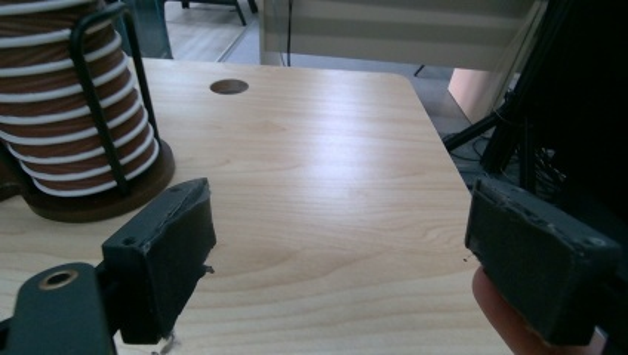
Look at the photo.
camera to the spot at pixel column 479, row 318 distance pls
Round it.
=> 19 centimetres
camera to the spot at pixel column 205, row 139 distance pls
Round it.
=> 32 centimetres
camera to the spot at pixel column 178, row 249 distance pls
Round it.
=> 7 centimetres
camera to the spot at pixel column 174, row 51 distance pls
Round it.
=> 239 centimetres
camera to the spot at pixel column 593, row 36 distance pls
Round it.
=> 101 centimetres
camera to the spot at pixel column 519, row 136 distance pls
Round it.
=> 127 centimetres
